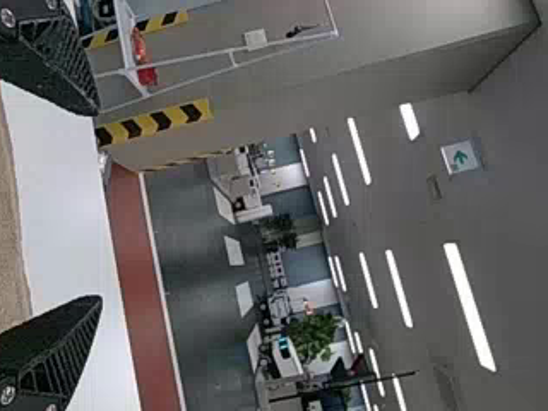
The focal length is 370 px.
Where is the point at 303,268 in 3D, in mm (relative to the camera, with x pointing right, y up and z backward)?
(940, -2018, -12127)

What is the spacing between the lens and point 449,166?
117.43 inches

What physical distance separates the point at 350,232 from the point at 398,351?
2.866 meters

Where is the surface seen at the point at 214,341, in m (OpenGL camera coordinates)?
(-0.700, -1.600, -4.325)

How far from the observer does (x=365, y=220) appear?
7.602 metres

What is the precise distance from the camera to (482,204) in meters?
3.184

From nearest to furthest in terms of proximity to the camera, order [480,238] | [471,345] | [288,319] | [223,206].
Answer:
[480,238] < [471,345] < [223,206] < [288,319]

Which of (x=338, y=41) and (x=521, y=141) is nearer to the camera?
(x=338, y=41)

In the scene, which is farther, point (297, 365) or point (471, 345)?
point (297, 365)

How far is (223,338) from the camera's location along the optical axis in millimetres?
4818

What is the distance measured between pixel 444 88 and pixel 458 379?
3.621 metres

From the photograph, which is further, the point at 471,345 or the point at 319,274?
the point at 319,274

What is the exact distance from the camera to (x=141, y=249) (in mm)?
2839

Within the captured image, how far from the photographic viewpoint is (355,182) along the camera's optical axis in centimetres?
764.5

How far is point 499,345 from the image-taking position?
346.6 cm

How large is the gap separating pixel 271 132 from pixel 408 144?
229.8cm

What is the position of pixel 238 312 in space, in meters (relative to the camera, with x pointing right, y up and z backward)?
(-0.605, -1.813, -6.274)

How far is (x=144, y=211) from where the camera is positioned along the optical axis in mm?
3107

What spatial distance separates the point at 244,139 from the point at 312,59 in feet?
2.731

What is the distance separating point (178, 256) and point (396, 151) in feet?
9.951

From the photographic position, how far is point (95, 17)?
7.561 feet

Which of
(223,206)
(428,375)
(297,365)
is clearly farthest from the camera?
(223,206)

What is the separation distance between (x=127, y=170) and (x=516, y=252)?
120.19 inches
